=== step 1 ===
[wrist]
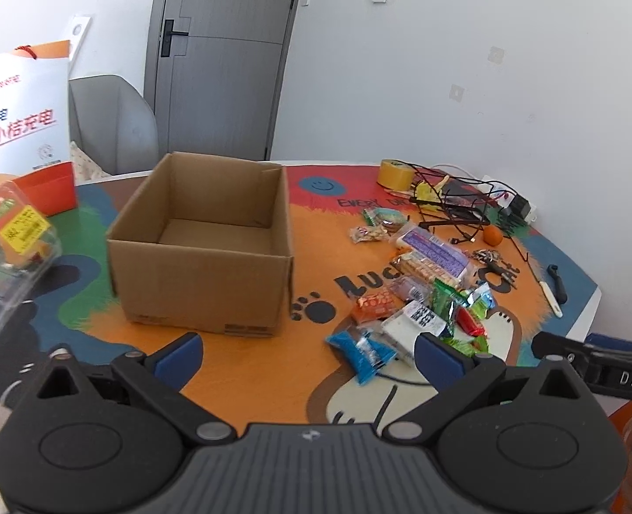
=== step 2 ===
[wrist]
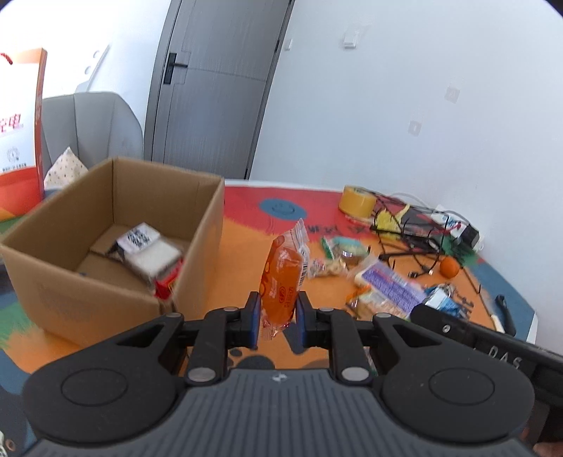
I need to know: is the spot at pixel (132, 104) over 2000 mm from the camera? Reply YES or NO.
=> NO.
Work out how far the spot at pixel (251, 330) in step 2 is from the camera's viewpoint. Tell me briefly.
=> Maybe 97 mm.
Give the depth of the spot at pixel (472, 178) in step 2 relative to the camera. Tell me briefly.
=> Roughly 623 mm from the viewpoint.
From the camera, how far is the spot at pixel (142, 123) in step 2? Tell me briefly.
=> The camera is 1508 mm from the spot at pixel (142, 123) in step 2.
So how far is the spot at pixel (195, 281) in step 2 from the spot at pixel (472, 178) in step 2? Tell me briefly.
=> About 814 mm, straight-line.
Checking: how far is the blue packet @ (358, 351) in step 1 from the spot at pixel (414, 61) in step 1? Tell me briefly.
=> I get 1128 mm.
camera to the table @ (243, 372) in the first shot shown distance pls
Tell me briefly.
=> It's about 266 mm away.
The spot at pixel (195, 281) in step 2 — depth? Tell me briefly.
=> The camera is 180 mm from the spot at pixel (195, 281) in step 2.
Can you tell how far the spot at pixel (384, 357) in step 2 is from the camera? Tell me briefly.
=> I'd estimate 78 mm.
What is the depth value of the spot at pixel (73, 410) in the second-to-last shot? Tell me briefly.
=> Estimated at 53 mm.
